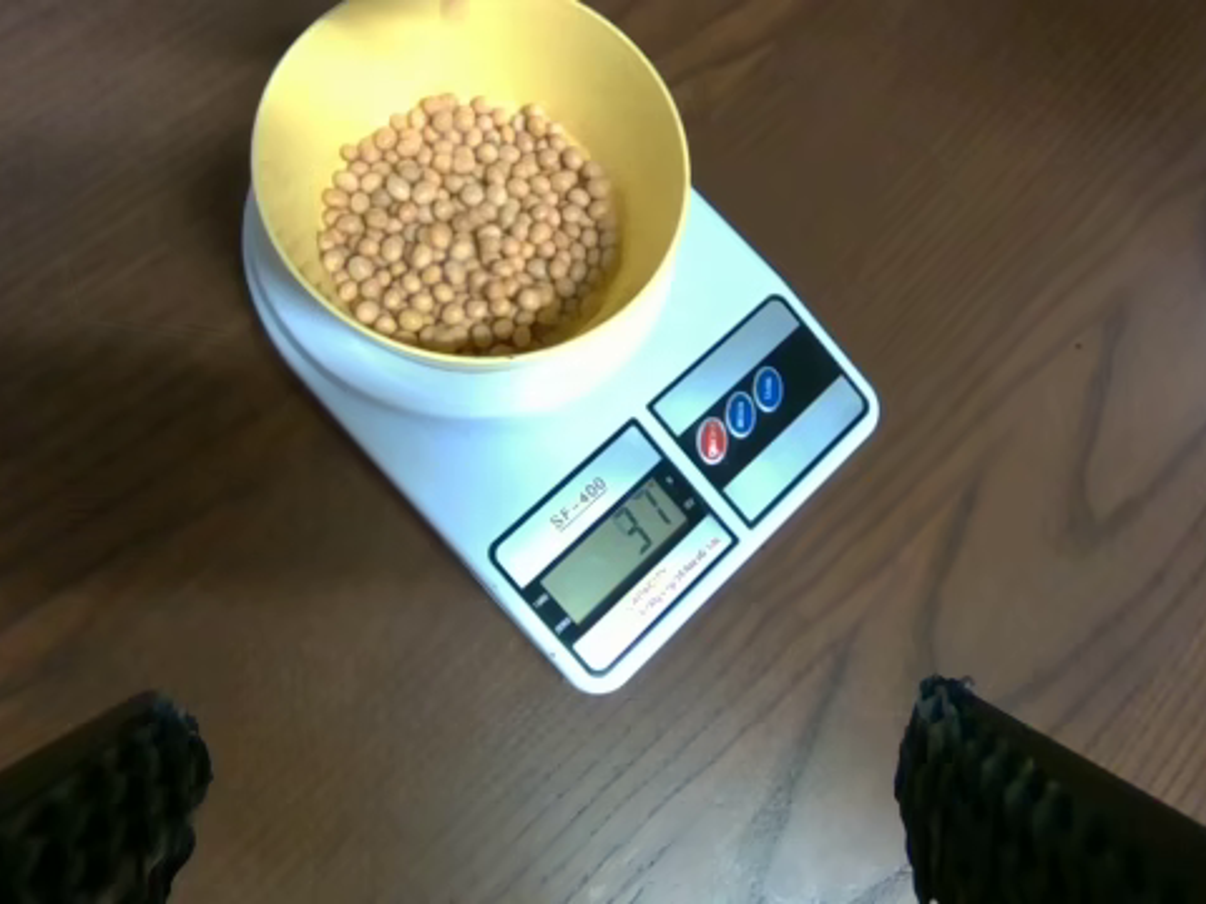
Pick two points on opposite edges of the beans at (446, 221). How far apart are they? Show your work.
Real size ≈ 9.5 cm
Edge pixels: (320, 200), (619, 251)
Size in the image = √((619 - 320)² + (251 - 200)²) = 303 px
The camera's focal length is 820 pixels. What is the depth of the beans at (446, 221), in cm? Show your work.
Distance = focal length × real size / size in the image = 820 × 9.5 / 303 = 25.7 cm
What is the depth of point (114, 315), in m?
0.281
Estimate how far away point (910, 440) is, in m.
0.311
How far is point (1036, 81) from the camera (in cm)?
36.3
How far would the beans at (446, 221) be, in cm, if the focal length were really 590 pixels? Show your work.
Distance = focal length × real size / size in the image = 590 × 9.5 / 303 = 18.5 cm
